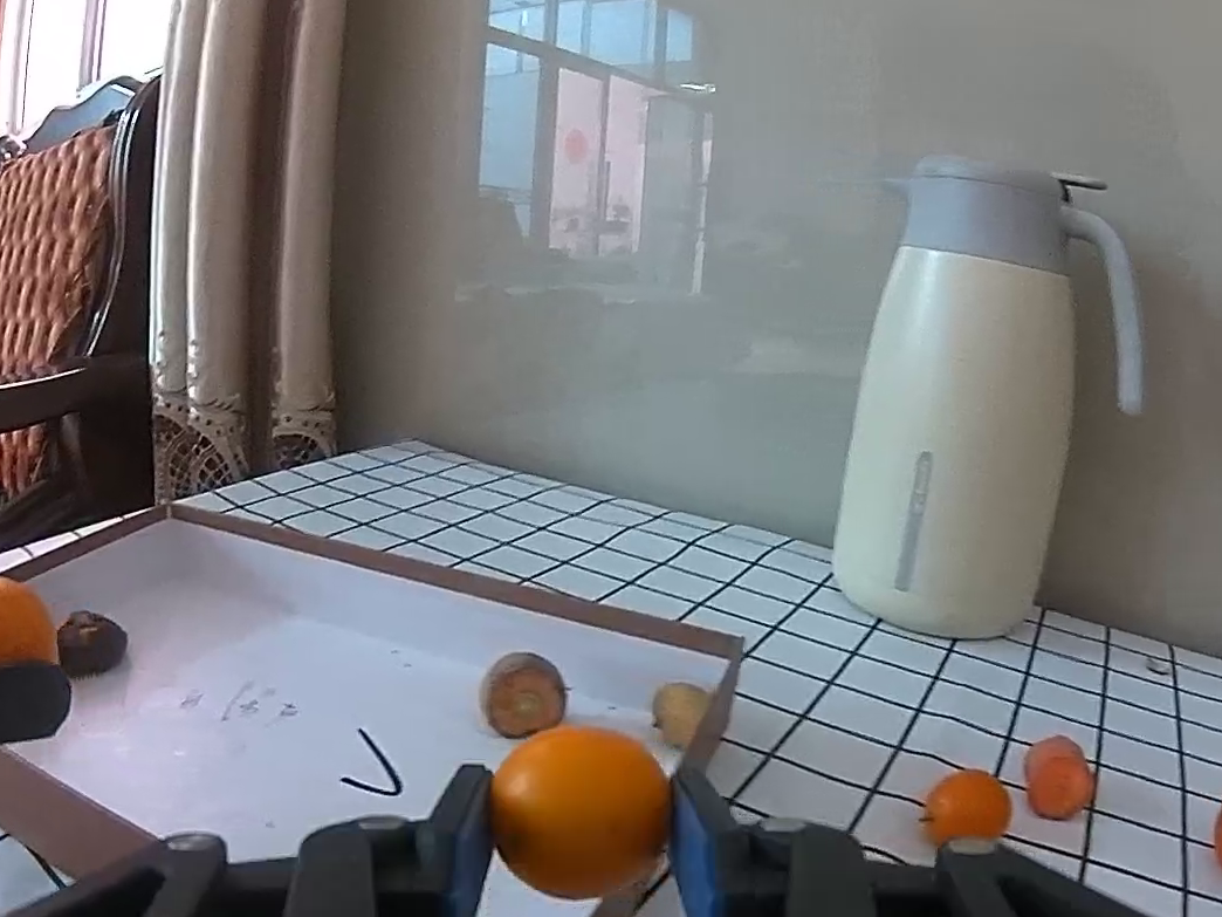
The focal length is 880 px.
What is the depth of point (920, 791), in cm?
34.8
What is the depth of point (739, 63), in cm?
56.9
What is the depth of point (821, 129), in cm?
55.3
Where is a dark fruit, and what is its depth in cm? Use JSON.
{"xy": [91, 643], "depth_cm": 37.0}
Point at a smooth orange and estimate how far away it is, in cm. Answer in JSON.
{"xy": [579, 796], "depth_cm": 13.1}
